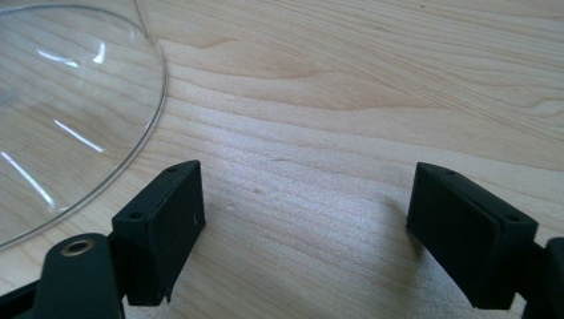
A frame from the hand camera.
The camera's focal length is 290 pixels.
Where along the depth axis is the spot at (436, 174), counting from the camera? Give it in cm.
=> I'd say 7.8 cm.
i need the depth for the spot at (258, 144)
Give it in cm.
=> Approximately 11.8 cm.
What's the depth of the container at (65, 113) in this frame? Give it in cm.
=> 12.5 cm.
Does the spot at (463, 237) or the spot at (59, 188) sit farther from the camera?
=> That's the spot at (59, 188).
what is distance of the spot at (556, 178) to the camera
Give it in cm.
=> It's 11.0 cm away.
